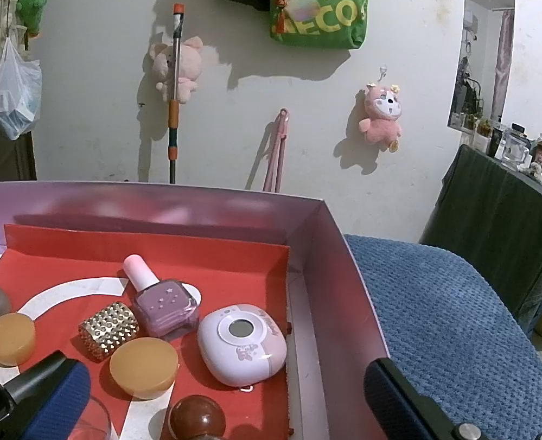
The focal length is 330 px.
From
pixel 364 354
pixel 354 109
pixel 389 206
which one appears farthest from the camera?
pixel 389 206

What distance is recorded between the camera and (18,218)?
9.34 inches

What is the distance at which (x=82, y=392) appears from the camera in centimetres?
8.3

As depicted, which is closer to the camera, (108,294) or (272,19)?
(108,294)

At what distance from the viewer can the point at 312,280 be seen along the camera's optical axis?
0.232 meters

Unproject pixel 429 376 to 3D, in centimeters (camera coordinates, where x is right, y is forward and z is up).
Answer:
(11.3, 19.2, -10.2)

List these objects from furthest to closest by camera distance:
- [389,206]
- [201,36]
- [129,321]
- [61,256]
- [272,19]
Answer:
[389,206] → [201,36] → [272,19] → [61,256] → [129,321]

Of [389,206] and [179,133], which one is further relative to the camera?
[389,206]

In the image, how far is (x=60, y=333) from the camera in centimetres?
17.6

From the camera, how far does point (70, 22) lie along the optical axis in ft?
3.189

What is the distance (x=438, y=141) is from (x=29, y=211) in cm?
142.6

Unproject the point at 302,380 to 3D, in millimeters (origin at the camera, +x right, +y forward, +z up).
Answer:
(20, 176, -91)

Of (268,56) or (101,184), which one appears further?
(268,56)

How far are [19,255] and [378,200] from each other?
52.60 inches

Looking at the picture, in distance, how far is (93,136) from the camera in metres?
1.200

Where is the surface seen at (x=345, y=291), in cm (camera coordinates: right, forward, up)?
(4.0, 17.2, -3.7)

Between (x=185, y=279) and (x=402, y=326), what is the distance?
0.567ft

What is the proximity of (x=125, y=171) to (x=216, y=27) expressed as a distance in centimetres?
68.7

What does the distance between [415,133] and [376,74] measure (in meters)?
0.286

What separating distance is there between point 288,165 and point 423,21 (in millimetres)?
842

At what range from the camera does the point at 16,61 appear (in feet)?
2.135

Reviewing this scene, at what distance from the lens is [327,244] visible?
21.7cm

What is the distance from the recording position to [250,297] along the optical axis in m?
0.232
